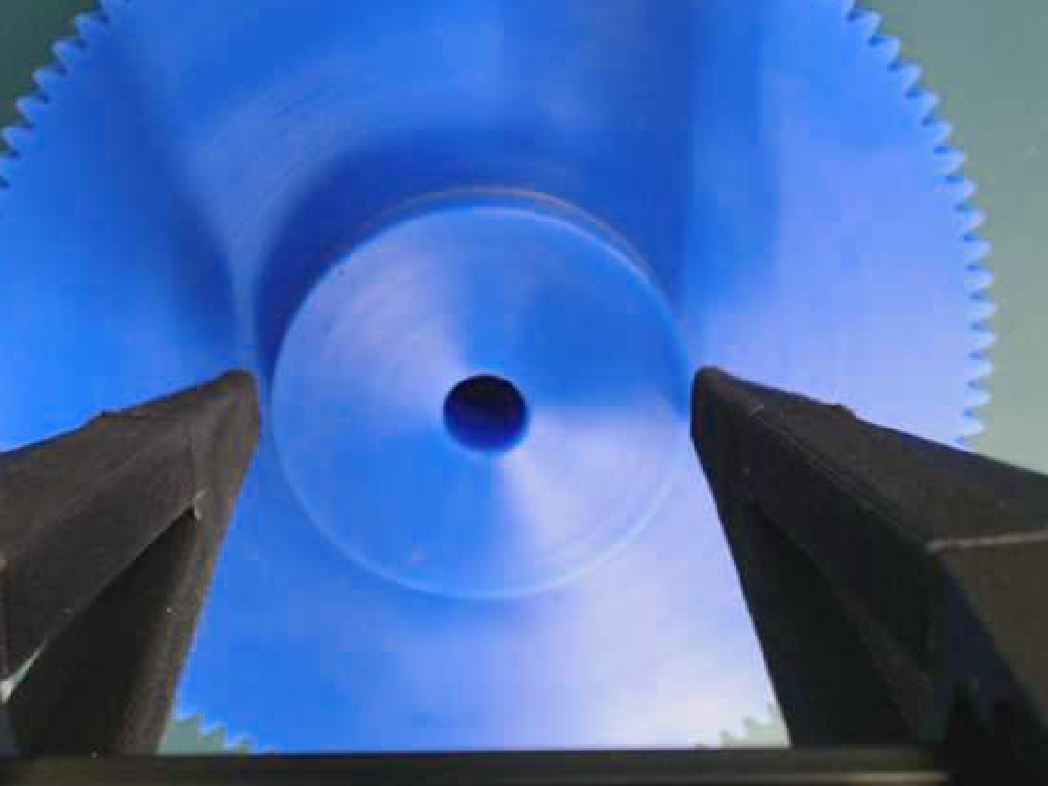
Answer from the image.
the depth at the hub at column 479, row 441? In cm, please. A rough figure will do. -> 18 cm
